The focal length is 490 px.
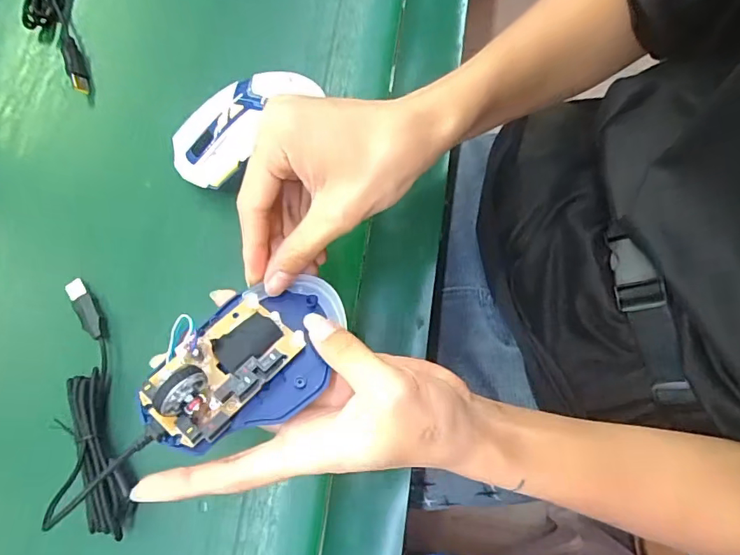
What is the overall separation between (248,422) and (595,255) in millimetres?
258

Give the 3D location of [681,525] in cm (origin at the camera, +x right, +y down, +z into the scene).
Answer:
(17.4, 13.9, 27.9)

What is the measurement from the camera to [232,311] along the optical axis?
0.268 meters

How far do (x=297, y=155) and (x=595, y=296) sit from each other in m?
0.233

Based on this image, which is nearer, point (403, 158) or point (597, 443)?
point (403, 158)

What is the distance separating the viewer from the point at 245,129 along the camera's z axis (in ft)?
1.103

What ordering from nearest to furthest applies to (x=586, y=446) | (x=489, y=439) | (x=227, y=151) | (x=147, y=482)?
(x=147, y=482) → (x=489, y=439) → (x=586, y=446) → (x=227, y=151)

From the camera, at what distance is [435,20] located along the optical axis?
1.333ft

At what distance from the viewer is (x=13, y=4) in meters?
0.398

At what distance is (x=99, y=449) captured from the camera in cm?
29.7

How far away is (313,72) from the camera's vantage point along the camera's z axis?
0.400 meters

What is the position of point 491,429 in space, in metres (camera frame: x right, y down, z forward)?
(0.064, 0.081, 0.261)

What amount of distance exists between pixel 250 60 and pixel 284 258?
0.230 metres

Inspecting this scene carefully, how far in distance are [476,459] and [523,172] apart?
27.0cm

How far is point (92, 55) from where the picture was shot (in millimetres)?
397

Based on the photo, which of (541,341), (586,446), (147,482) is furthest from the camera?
(541,341)

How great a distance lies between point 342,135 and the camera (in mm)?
243

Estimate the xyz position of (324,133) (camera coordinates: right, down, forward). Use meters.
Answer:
(-0.023, -0.071, 0.241)

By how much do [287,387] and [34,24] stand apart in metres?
0.375

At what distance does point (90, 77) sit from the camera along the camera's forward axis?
0.388 meters

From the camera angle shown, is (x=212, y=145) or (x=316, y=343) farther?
(x=212, y=145)

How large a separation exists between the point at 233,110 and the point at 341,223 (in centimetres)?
14.9

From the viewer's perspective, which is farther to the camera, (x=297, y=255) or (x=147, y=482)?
(x=297, y=255)
